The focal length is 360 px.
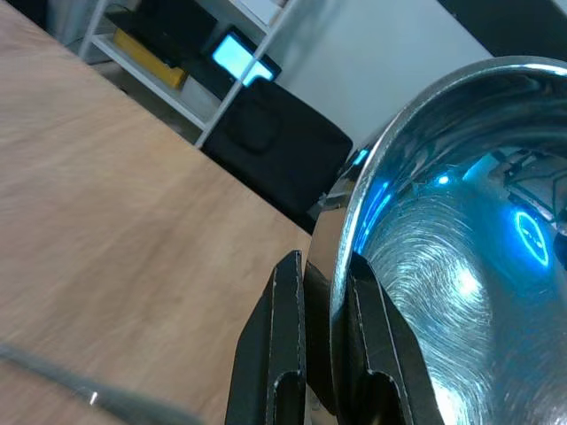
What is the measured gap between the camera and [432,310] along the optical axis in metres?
0.13

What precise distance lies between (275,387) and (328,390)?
1.6 centimetres

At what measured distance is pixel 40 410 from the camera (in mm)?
156

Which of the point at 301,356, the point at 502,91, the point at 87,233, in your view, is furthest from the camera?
the point at 87,233

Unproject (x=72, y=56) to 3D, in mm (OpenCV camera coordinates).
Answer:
(-201, -146, 335)

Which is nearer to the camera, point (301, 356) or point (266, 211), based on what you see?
point (301, 356)

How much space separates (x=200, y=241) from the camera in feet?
0.92

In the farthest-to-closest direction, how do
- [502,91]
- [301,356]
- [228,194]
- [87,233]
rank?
[228,194], [87,233], [502,91], [301,356]

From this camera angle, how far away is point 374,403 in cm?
6.6

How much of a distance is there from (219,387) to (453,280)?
0.497 feet

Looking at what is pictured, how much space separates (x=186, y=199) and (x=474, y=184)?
0.740 ft

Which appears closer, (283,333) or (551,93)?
(283,333)

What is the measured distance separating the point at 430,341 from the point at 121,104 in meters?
0.33

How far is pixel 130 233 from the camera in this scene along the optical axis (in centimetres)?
24.7

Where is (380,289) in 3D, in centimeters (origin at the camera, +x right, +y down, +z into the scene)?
(2.1, 1.7, 7.9)

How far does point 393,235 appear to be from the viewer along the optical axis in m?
0.13

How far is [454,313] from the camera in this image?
0.13 meters

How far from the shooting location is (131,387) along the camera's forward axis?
184mm

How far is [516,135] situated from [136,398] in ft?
0.69

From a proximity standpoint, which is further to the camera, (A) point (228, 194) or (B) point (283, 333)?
(A) point (228, 194)

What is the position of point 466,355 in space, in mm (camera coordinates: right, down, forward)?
(64, 51, 127)

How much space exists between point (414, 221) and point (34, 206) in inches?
8.55

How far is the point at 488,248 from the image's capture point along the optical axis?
143mm
